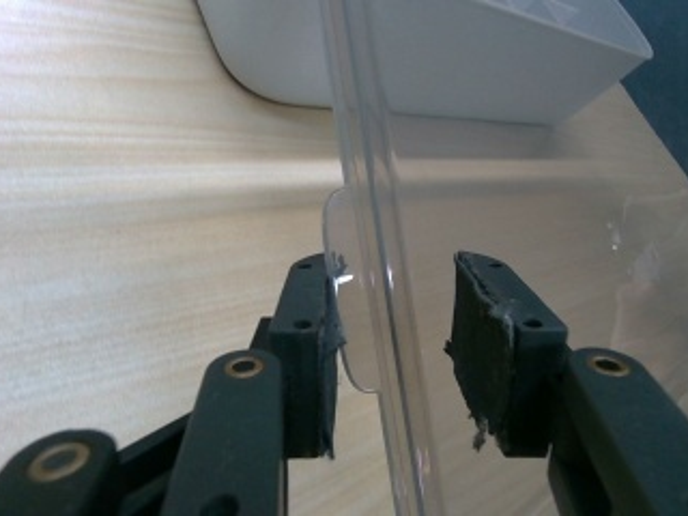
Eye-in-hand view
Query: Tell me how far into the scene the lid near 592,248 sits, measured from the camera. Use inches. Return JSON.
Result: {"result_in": 8.3}
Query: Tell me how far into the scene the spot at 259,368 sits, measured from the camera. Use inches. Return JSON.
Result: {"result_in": 2.7}
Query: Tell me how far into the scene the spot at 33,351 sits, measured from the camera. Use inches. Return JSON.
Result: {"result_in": 5.1}
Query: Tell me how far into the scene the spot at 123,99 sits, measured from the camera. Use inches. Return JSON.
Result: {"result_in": 7.1}
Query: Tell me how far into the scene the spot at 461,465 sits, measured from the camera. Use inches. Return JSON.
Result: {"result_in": 4.5}
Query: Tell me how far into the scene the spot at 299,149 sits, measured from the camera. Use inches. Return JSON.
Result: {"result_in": 8.6}
